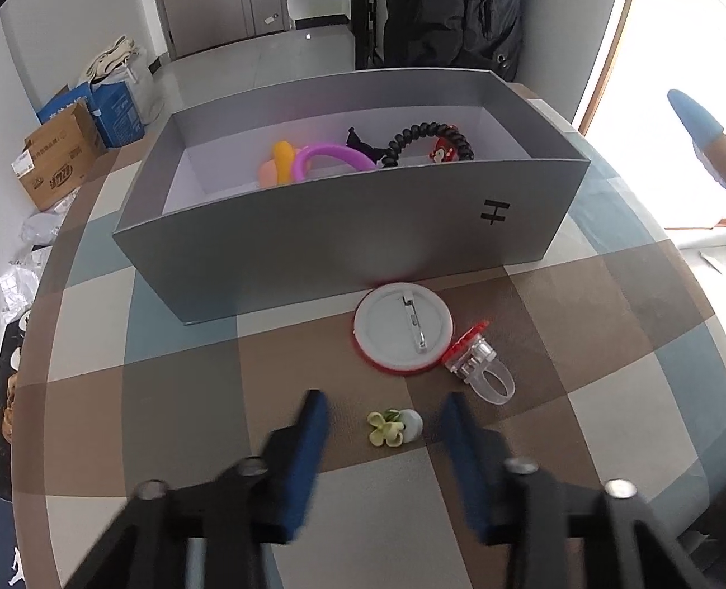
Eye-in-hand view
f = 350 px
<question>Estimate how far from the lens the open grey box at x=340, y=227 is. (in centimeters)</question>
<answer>11.8</answer>
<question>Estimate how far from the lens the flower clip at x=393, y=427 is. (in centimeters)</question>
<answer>11.1</answer>
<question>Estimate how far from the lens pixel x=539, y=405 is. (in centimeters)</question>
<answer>11.9</answer>
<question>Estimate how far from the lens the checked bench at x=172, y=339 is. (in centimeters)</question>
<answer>14.2</answer>
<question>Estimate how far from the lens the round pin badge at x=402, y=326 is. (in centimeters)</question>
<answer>13.9</answer>
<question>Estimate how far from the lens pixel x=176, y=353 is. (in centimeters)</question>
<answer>13.8</answer>
